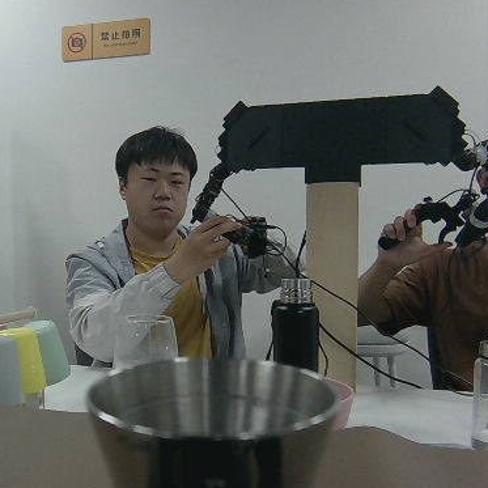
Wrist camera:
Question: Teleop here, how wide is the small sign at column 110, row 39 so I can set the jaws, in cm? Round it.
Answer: 14 centimeters

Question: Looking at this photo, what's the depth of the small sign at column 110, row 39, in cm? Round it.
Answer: 259 centimeters

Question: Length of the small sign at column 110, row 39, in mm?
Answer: 392 millimeters

